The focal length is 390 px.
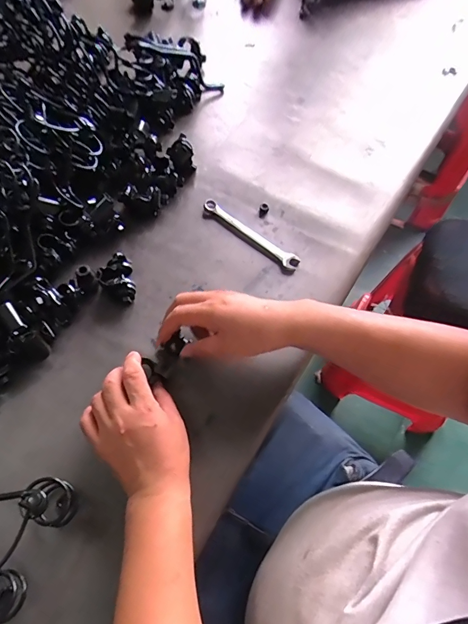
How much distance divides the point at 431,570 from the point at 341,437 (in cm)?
28.5

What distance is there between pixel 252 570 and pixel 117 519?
0.619ft

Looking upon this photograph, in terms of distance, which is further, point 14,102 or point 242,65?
point 242,65

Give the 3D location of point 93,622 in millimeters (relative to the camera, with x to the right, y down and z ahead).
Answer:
(-134, 300, 321)

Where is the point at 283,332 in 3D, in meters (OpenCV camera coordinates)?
(0.051, 0.026, 0.419)

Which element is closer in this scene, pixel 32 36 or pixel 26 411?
pixel 26 411

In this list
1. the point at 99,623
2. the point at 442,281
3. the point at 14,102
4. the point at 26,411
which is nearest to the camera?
the point at 99,623

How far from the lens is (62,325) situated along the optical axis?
0.47 meters

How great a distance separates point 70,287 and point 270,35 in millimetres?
630

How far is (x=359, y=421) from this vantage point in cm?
122.4

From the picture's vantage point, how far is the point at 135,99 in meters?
0.68

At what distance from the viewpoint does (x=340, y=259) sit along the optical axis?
0.57 m

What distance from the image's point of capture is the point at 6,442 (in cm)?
39.2

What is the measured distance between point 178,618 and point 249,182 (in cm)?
57.3

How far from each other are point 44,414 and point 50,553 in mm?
147

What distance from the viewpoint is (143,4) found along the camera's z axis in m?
0.81

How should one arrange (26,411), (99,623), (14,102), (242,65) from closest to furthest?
(99,623) → (26,411) → (14,102) → (242,65)

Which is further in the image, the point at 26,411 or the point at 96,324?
the point at 96,324

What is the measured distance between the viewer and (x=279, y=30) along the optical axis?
819 mm

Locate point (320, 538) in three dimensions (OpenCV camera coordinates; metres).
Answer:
(0.085, 0.223, 0.363)

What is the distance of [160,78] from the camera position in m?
0.70

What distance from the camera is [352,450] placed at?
1.837 ft

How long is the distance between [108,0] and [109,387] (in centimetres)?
82.0
